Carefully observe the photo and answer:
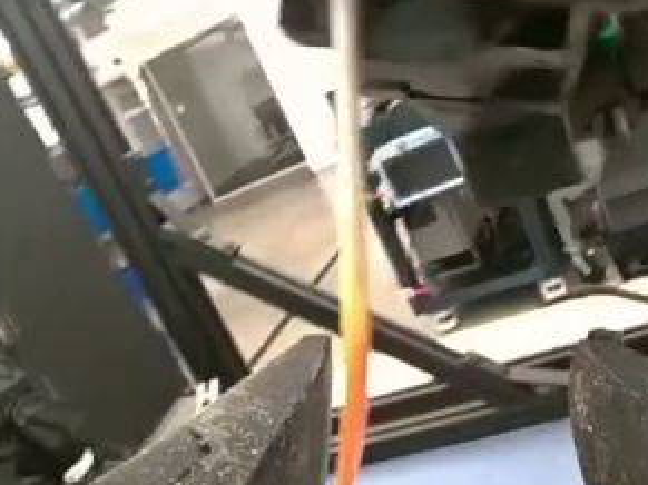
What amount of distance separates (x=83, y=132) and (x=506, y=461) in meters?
0.370

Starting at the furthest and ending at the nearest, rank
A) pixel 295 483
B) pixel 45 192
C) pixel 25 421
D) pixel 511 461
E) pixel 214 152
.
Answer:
pixel 214 152, pixel 45 192, pixel 25 421, pixel 511 461, pixel 295 483

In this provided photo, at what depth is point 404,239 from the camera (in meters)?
2.756

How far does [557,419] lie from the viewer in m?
0.483

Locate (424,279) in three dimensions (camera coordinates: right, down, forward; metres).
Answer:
(0.391, 0.142, 2.780)

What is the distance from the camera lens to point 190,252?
0.531 metres

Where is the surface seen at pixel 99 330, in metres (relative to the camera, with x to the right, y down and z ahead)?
(-0.922, 0.362, 3.052)

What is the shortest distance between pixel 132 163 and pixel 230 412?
477 mm

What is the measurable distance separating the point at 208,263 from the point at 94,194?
98 millimetres

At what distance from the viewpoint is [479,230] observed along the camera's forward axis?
274.3 cm

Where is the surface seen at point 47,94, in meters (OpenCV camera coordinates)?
(-0.192, -0.104, 0.518)

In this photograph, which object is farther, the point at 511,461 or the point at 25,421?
the point at 25,421

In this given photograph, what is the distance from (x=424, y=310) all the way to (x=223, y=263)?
7.422ft

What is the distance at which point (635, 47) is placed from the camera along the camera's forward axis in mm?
238

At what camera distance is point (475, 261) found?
2.764 metres

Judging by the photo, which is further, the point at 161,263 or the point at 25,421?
the point at 25,421

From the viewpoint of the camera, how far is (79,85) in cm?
51.9

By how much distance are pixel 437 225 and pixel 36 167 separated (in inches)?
66.15

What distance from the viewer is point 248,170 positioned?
175.53 inches

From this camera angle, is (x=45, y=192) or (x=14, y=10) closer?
(x=14, y=10)

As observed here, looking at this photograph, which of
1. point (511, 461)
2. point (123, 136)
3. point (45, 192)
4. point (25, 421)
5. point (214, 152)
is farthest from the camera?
point (214, 152)

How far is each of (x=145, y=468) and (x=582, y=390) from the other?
58 millimetres

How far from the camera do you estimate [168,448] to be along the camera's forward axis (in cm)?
7.0
